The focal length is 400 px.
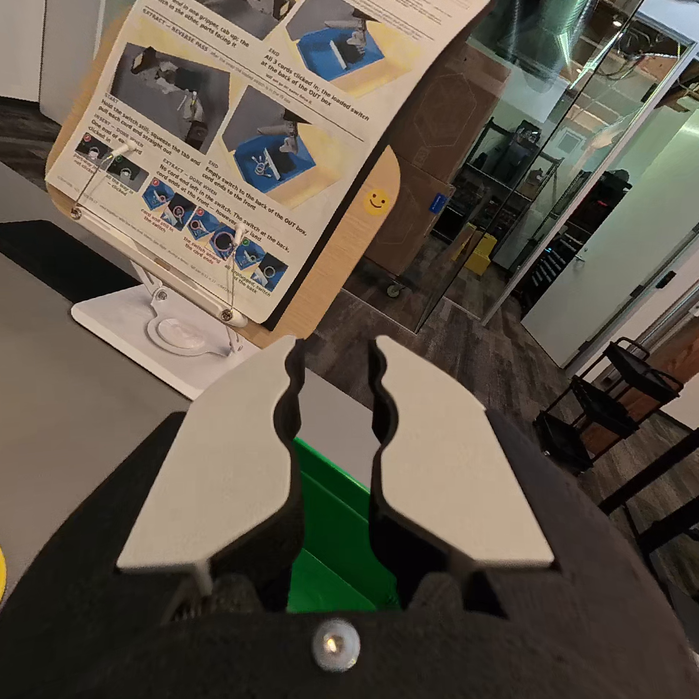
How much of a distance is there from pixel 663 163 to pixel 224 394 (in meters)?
5.024

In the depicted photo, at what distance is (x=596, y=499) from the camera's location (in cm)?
229.6

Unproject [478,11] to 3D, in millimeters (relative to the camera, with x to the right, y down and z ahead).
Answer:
(132, -347, 433)

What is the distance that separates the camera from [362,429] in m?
0.592

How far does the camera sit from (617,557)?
0.064 meters

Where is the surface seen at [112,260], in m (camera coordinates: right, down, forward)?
(-0.372, -0.138, 0.629)

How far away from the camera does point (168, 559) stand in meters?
0.062

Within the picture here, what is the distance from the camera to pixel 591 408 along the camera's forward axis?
221.1 cm

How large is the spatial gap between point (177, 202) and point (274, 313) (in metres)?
0.152

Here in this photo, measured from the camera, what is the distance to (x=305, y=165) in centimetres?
40.0

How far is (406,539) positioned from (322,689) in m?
0.027

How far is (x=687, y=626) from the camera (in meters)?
0.739

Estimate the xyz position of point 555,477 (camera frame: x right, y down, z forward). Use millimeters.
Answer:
(40, 25, 78)

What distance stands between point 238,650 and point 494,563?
39 millimetres

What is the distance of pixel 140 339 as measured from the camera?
1.679 ft

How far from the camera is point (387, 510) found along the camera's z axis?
71 millimetres
